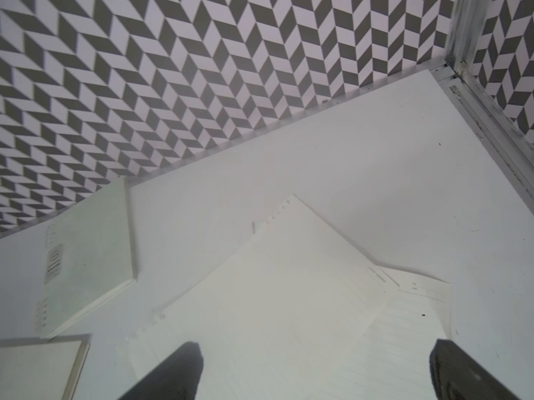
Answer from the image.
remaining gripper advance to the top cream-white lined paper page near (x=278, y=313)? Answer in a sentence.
The gripper's remaining advance to be level with the top cream-white lined paper page near (x=278, y=313) is 12.3 cm.
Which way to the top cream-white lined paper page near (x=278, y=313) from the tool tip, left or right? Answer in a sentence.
To line up with the top cream-white lined paper page near (x=278, y=313), the gripper must shift left.
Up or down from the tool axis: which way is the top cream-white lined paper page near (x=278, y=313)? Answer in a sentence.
In the gripper's frame, the vertical direction toward the top cream-white lined paper page near (x=278, y=313) is down.
